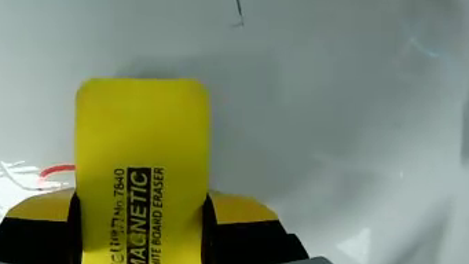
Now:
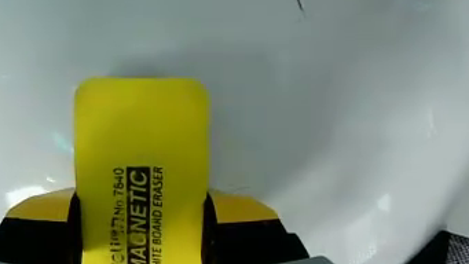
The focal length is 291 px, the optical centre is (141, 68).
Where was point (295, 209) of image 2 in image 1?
hidden
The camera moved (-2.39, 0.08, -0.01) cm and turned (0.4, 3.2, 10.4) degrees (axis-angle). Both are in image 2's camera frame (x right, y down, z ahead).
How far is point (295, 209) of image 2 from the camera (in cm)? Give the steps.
Same point in image 1: hidden, so can't triangulate
Estimated depth ≈ 11.5 cm
